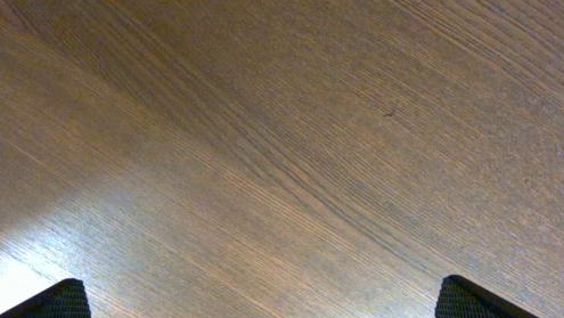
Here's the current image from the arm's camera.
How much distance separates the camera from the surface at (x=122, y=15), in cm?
Depth: 30.6 centimeters.
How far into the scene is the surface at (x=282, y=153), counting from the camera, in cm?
The camera is 31.3 centimeters from the surface at (x=282, y=153).
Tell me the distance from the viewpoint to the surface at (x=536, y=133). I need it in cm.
Close to 29.6 centimeters.
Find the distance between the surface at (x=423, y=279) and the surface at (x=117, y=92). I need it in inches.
roughly 12.2 inches
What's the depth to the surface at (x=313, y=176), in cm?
31.4 centimeters.
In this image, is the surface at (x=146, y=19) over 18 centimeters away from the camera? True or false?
true
